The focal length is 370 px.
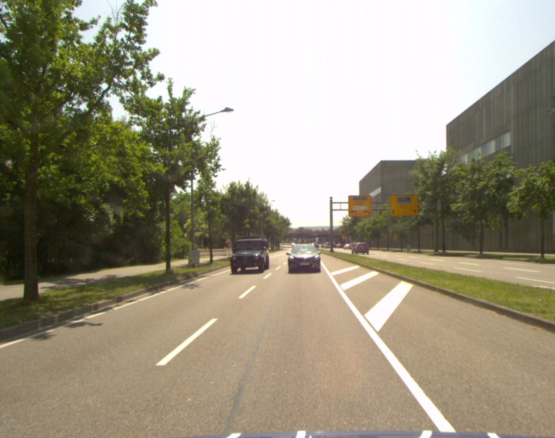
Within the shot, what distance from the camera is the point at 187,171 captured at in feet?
56.1

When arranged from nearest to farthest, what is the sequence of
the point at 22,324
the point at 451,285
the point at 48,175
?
1. the point at 22,324
2. the point at 451,285
3. the point at 48,175

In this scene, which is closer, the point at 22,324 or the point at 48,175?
the point at 22,324

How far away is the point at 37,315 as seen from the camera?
8699 millimetres

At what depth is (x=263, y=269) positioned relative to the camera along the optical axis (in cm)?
2015

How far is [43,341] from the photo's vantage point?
700cm

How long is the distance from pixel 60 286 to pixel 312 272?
1143cm

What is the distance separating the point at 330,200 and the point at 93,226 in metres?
35.4

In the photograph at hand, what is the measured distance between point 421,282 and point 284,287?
491 cm

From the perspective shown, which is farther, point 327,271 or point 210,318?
point 327,271

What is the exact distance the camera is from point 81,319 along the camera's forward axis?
29.2 ft

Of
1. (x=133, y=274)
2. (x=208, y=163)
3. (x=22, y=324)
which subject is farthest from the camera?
(x=133, y=274)

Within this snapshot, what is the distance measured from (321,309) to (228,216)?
2996 cm

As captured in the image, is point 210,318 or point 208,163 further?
point 208,163

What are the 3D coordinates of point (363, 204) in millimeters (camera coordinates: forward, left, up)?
(51384, -12182, 1837)

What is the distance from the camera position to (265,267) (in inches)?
901

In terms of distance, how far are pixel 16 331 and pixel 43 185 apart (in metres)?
4.74

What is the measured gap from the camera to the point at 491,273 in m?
17.0

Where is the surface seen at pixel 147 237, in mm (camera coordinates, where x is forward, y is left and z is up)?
(33078, 11165, -1698)

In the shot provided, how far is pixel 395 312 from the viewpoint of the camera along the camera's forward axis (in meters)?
8.27

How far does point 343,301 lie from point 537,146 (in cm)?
4086

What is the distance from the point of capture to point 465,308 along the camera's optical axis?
27.2 ft

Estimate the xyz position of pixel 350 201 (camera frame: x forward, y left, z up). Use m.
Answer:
(51.52, -10.39, 2.35)
